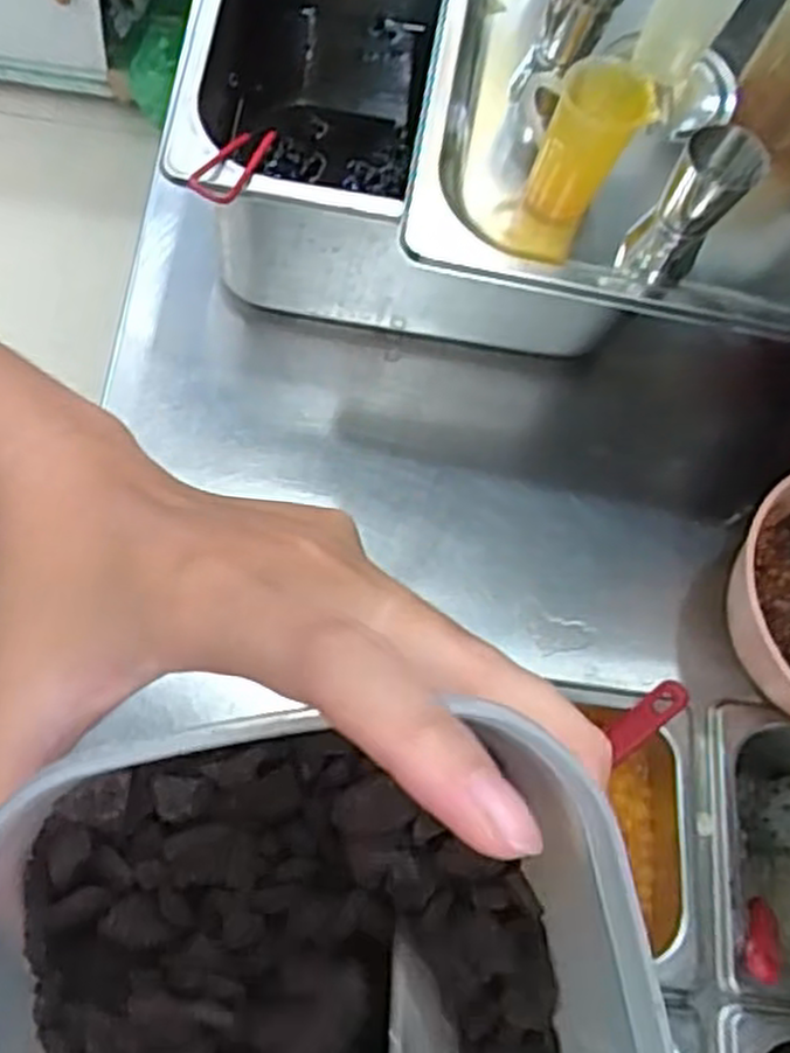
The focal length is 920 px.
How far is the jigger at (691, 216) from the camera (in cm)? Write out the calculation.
Opposite edges: (746, 130), (641, 289)
Real size ≈ 9.1 cm
Size in the image = √((746 − 641)² + (289 − 130)²) = 191 px
Depth = focal length × real size ÷ size in the image = 920 × 9.1 ÷ 191 = 43.8 cm
